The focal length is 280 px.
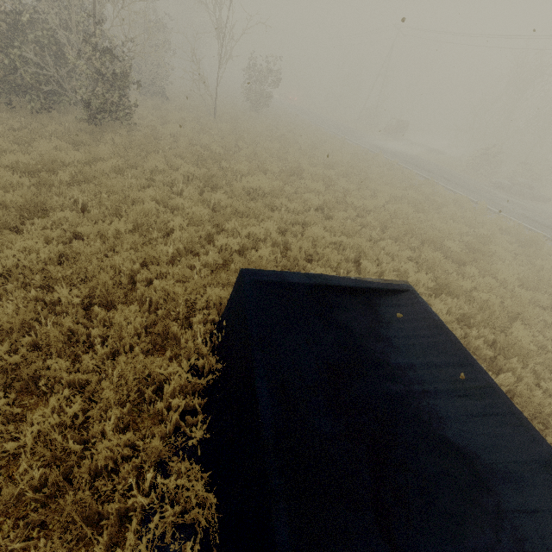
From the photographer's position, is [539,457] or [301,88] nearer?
[539,457]

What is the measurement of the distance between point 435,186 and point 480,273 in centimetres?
1024

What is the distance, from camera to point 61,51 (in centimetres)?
1092

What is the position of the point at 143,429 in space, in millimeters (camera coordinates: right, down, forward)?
(-1630, 1885, 3398)

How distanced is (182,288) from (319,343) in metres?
2.75

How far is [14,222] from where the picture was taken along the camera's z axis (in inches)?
220

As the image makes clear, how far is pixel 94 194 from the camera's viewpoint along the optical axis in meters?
7.20

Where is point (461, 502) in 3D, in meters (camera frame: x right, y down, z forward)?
(1.66, 2.02, 2.46)

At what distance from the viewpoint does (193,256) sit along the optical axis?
648cm

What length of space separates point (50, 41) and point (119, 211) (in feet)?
35.4

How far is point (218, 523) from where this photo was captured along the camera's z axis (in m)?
2.43

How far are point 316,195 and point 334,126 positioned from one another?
2594cm

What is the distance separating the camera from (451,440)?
286 centimetres

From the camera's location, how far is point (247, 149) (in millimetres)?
14000

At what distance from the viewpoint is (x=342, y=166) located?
1584 cm

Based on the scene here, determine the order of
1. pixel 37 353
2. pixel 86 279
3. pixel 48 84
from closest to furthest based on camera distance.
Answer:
pixel 37 353, pixel 86 279, pixel 48 84

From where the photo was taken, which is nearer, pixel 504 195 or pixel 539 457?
pixel 539 457

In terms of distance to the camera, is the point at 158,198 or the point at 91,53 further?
the point at 91,53

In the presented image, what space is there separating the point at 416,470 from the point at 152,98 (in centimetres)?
2419

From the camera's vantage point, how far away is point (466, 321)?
6.71 m

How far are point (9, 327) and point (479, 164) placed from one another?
114 feet

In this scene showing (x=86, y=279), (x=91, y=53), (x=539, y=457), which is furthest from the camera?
(x=91, y=53)
